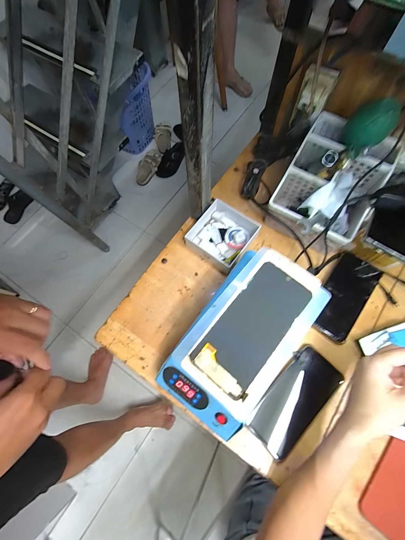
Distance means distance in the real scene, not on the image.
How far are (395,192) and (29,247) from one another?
149.9cm

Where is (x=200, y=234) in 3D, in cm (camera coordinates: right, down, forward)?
(-0.3, -7.0, 46.3)

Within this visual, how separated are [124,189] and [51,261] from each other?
0.548 metres

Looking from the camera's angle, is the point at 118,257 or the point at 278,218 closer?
the point at 278,218

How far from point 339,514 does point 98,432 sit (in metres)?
0.673

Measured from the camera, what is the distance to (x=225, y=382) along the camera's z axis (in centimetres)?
26.5

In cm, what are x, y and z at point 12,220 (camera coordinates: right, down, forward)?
(-101.7, -26.4, 126.2)

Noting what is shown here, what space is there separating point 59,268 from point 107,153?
665 mm

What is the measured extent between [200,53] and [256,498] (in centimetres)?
71.7

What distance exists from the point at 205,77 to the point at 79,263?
1222 mm

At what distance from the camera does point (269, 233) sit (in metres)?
0.474

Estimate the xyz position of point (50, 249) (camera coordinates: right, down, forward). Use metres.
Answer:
(-0.809, -0.111, 1.256)

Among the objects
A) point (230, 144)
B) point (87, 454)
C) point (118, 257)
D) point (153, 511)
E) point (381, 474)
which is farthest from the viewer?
point (230, 144)

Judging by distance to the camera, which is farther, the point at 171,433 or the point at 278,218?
the point at 171,433

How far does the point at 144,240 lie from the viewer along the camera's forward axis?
128.1 cm

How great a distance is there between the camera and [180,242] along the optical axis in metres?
0.471

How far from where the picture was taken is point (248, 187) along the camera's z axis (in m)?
0.470

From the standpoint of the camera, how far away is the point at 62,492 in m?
0.855

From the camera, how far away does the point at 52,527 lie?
0.858 m

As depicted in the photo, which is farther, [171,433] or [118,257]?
[118,257]

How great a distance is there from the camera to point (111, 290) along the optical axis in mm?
1298

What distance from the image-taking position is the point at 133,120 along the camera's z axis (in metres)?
1.249

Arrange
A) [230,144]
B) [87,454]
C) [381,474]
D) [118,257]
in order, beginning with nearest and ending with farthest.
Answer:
[381,474], [87,454], [118,257], [230,144]
